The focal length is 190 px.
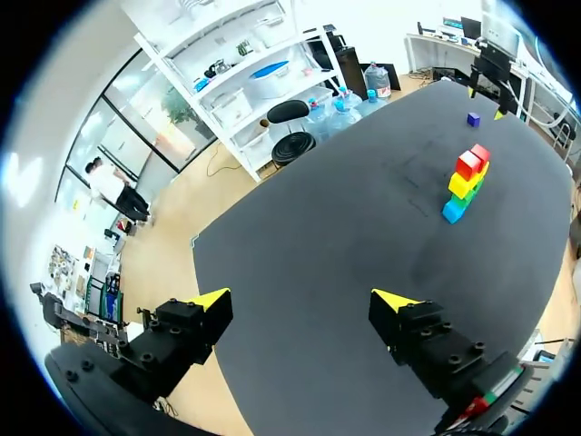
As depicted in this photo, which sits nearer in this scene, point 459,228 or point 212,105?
point 459,228

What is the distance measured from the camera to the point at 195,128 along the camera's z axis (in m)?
2.479

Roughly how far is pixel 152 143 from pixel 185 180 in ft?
3.001

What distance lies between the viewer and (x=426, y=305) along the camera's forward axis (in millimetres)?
69

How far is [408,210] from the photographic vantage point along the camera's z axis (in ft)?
1.019

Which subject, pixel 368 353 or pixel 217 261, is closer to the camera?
pixel 368 353

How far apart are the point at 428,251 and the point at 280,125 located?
4.776 feet

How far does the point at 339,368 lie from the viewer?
0.748 feet

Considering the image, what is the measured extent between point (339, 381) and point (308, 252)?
24.1 cm

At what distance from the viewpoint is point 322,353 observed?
0.250 m

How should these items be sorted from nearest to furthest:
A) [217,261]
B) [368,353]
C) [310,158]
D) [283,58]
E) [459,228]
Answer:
[368,353] → [459,228] → [217,261] → [310,158] → [283,58]

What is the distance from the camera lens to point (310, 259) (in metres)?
0.342

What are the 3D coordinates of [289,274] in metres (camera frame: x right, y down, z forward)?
(-0.019, 0.097, 0.343)

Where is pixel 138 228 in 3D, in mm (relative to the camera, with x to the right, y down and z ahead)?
(-3022, 117, 2646)

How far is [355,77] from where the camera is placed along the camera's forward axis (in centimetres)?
147.1

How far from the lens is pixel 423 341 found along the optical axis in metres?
0.050

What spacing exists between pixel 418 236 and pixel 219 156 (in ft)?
8.670

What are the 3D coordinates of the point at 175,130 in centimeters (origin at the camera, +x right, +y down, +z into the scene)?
(-196.1, -145.6, 230.6)

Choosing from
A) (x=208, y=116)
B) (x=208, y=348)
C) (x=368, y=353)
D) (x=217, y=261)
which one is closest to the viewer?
(x=208, y=348)

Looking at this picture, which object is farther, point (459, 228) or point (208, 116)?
point (208, 116)

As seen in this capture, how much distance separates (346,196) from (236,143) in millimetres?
1396

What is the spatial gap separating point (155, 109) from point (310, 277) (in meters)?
3.201

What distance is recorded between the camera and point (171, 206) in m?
2.330
